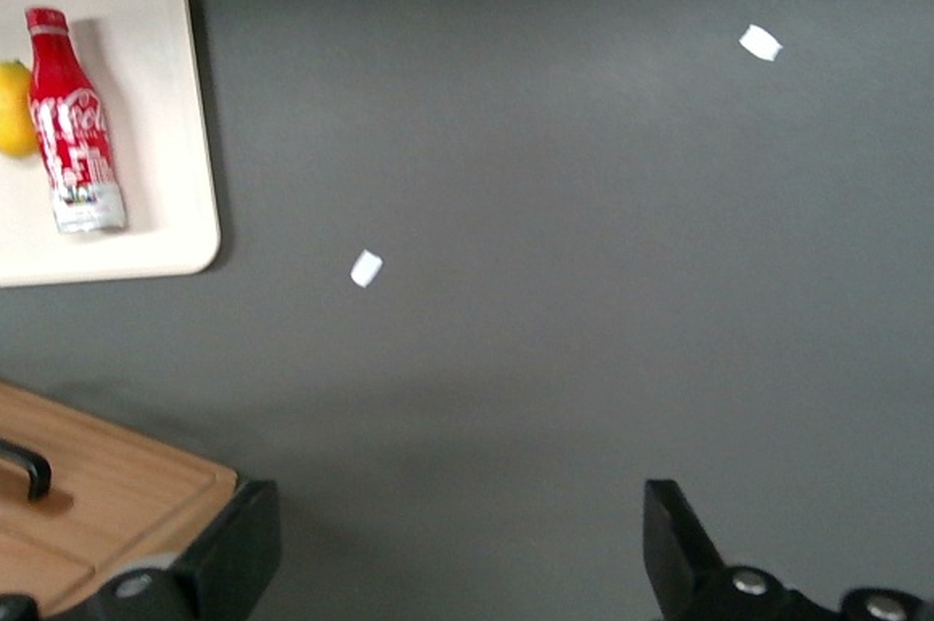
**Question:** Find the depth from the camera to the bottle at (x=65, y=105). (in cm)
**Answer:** around 51.2 centimetres

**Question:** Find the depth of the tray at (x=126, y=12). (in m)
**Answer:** around 0.542 metres

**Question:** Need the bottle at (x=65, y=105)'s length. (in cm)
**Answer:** around 18.4 centimetres

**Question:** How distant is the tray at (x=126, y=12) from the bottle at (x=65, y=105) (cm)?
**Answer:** around 10.1 centimetres

